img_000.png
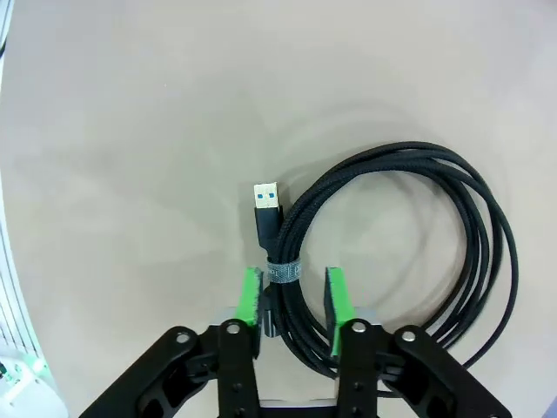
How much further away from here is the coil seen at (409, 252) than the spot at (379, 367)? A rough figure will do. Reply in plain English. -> The depth of the coil seen at (409, 252) minus the depth of the spot at (379, 367) comes out to 9 cm.
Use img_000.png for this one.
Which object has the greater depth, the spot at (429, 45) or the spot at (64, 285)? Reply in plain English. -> When the spot at (429, 45) and the spot at (64, 285) are compared by camera distance, the farther is the spot at (64, 285).
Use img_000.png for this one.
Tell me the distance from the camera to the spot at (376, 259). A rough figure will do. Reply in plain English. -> The depth of the spot at (376, 259) is 18 cm.
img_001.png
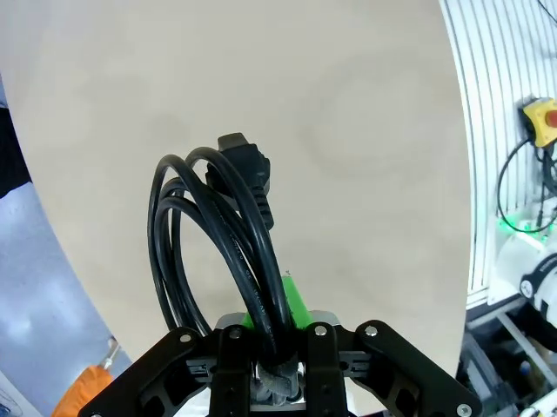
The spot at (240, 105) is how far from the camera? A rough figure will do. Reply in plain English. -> The camera sees the spot at (240, 105) at a depth of 34 cm.
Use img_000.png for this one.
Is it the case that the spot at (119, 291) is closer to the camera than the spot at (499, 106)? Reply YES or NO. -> NO
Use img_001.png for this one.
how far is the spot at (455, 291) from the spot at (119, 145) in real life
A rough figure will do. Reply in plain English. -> Taking depth into account, the spot at (119, 145) and the spot at (455, 291) are 53 cm apart.
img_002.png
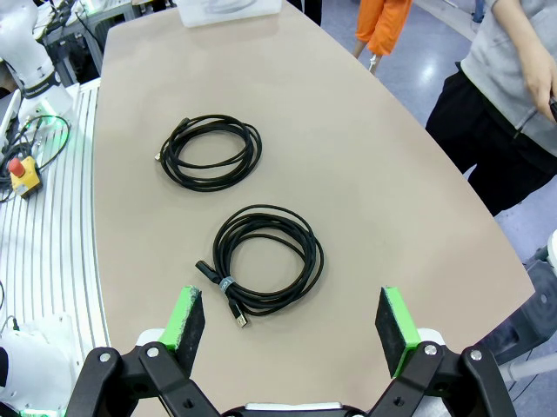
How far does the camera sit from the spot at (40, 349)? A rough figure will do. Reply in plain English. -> Looking through the camera, the spot at (40, 349) is about 39 cm away.
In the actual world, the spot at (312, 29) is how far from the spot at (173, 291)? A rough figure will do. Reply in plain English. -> Between the spot at (312, 29) and the spot at (173, 291), the distance is 75 cm.
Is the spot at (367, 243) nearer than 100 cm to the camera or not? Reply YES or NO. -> YES
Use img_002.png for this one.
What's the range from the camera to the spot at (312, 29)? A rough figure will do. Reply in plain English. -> The spot at (312, 29) lies at roughly 75 cm from the camera.
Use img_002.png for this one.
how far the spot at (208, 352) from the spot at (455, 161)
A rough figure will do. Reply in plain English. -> The estimated distance from the spot at (455, 161) to the spot at (208, 352) is 85 cm.
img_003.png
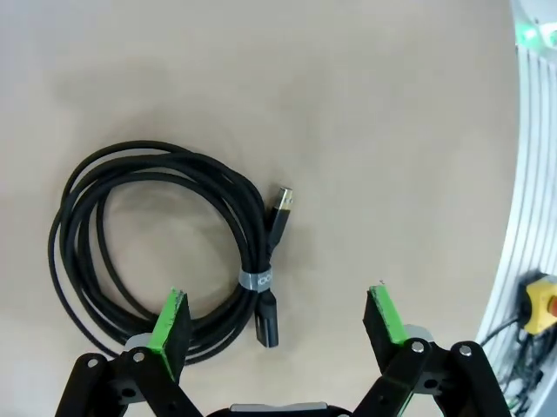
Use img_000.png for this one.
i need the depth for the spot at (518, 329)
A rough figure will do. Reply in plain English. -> The camera's distance to the spot at (518, 329) comes out to 20 cm.
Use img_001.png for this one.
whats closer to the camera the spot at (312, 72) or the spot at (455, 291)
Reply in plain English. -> Of the spot at (312, 72) and the spot at (455, 291), the one in front from the camera's view is the spot at (312, 72).
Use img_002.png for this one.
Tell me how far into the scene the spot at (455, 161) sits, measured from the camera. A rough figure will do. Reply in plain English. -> Looking through the camera, the spot at (455, 161) is about 83 cm away.
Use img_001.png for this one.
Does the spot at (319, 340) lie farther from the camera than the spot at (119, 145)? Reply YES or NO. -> NO
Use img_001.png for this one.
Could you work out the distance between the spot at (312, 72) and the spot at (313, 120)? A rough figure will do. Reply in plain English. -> The distance of the spot at (312, 72) from the spot at (313, 120) is about 5 cm.
